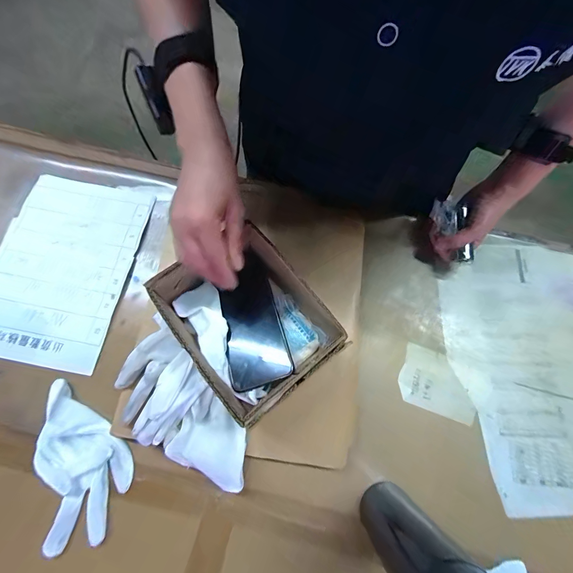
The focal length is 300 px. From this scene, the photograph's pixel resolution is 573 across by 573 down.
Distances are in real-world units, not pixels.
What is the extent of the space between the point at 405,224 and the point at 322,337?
0.827ft

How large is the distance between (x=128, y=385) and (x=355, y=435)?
31.3cm

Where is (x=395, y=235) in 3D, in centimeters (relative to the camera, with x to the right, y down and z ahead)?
(18.3, -8.5, 50.1)

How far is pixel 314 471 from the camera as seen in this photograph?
15.97 inches

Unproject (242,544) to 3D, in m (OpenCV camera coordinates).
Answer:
(-0.056, 0.332, 0.385)

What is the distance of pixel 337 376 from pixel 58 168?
59.6 cm

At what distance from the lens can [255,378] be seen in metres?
0.359

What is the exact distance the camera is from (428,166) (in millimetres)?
477

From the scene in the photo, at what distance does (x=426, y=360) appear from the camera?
0.446 m

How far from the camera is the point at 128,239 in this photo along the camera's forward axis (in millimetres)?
483

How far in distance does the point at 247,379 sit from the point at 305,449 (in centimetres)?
13.3

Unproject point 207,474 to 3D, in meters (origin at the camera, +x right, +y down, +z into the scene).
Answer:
(-0.095, 0.225, 0.358)

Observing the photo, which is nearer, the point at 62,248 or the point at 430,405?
the point at 430,405

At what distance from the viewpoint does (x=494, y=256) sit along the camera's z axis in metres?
0.488

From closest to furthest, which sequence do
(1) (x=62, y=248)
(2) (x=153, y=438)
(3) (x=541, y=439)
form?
(2) (x=153, y=438), (3) (x=541, y=439), (1) (x=62, y=248)

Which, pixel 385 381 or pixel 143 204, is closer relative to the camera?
pixel 385 381

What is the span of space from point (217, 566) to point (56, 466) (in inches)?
9.41

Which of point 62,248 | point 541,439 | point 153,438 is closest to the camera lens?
point 153,438

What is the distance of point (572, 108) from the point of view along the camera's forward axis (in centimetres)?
35.5

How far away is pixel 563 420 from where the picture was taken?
411 millimetres

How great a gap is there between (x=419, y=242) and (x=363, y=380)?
24.2 centimetres

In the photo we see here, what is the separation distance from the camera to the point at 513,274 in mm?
487
